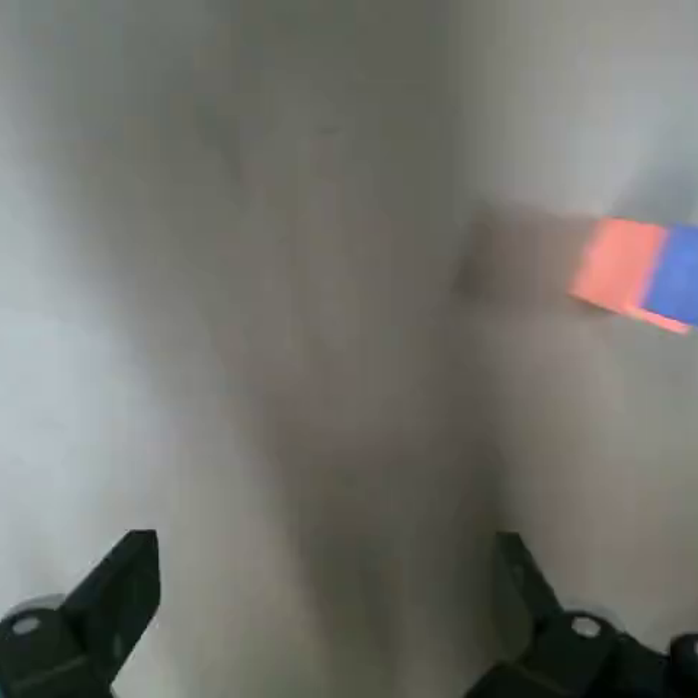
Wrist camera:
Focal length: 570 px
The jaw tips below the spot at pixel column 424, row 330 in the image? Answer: yes
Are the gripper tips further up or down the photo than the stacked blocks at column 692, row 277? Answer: down
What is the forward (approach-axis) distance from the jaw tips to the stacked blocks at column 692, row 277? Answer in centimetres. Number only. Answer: 20.9
